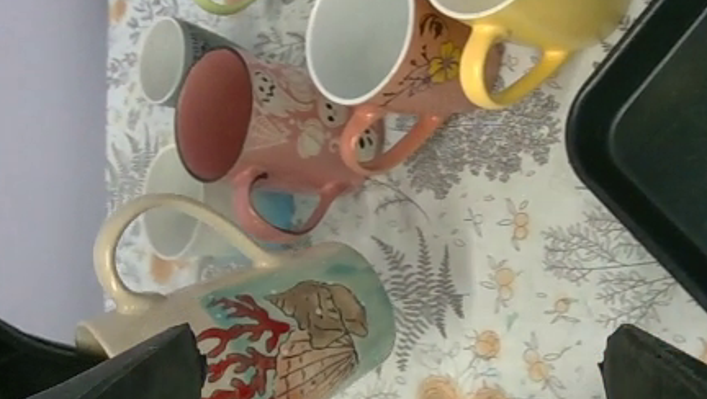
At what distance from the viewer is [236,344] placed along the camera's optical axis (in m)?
0.316

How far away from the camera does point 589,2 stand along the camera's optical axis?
357 millimetres

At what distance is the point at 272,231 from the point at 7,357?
0.169 metres

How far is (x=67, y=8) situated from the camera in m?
0.866

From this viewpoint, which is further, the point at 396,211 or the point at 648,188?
the point at 396,211

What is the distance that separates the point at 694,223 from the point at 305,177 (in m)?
0.243

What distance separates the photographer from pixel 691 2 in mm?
357

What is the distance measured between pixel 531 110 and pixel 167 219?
0.292 metres

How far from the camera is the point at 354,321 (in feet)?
1.193

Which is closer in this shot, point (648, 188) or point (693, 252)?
point (693, 252)

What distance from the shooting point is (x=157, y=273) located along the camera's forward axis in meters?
0.718

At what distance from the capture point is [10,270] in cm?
77.6

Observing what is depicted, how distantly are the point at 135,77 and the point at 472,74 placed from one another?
1.736ft

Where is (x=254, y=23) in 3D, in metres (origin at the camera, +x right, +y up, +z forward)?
(-0.085, 0.152, 0.638)

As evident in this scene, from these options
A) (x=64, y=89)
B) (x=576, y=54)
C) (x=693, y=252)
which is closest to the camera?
(x=693, y=252)

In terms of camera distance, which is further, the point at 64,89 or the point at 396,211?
the point at 64,89

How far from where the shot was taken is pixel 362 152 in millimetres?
493

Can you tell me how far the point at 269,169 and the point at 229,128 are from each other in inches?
1.55

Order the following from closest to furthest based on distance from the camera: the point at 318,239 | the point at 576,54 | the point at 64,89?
the point at 576,54
the point at 318,239
the point at 64,89

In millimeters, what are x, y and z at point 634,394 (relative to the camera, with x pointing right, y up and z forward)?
(51, -36, 123)

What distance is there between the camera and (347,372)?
1.191 feet

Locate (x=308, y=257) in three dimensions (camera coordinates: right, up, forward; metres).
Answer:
(-0.023, -0.031, 0.375)
